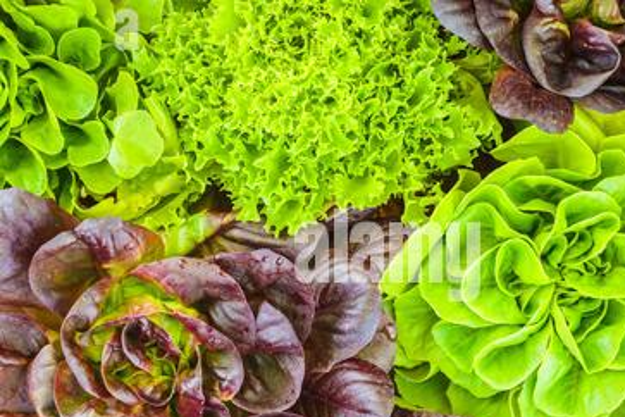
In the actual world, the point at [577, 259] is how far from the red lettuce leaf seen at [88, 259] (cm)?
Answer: ~27.7cm
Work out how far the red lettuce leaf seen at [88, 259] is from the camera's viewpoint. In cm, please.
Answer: ~93.5cm
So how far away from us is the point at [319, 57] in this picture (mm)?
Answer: ~914mm
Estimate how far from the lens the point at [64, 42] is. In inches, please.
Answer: ~36.9in
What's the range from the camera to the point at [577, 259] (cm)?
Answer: ~94.1cm
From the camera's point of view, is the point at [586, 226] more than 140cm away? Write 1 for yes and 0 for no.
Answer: 0
